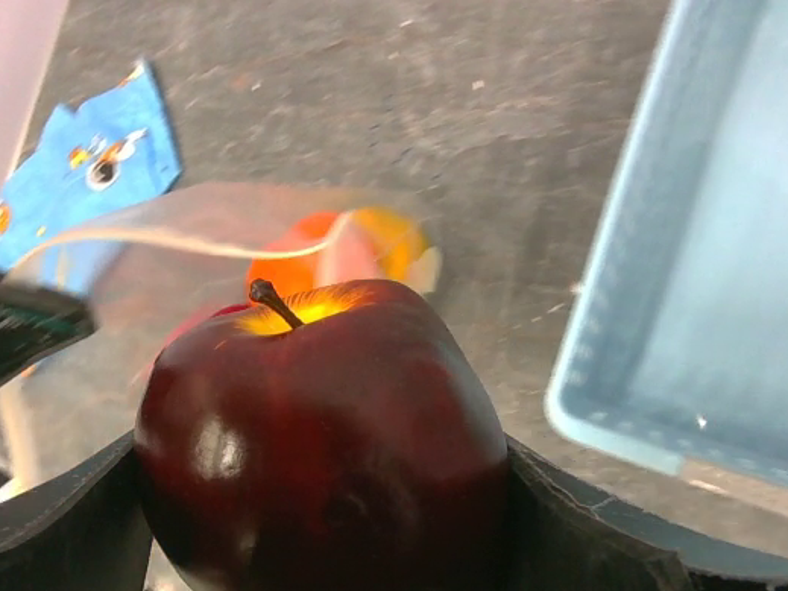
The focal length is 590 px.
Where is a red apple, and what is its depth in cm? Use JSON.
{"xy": [322, 444], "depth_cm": 9.8}
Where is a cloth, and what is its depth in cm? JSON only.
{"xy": [104, 158], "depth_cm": 55.4}
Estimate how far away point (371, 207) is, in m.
0.44
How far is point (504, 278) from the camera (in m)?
0.39
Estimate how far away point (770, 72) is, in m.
0.33
